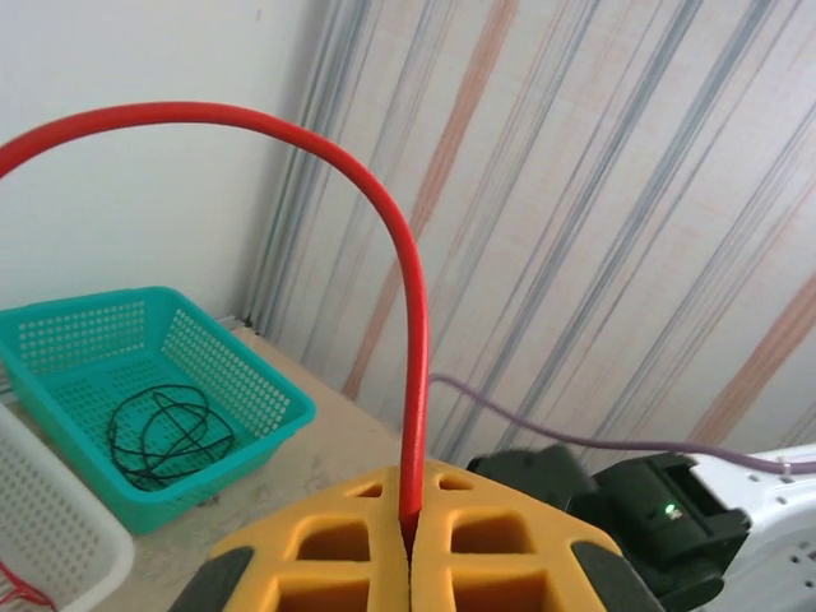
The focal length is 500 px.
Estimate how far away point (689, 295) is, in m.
0.667
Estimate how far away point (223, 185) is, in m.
0.859
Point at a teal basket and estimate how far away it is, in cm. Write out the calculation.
Position in the image: (78, 356)
Edges: (61, 451), (209, 318)
Size in the image = √((209 − 61)² + (451 − 318)²) = 199 px
Real size ≈ 26.8 cm
Depth = focal length × real size ÷ size in the image = 500 × 26.8 ÷ 199 = 67.3 cm
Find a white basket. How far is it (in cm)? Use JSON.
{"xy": [64, 542], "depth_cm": 43.9}
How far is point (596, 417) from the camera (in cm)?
75.5
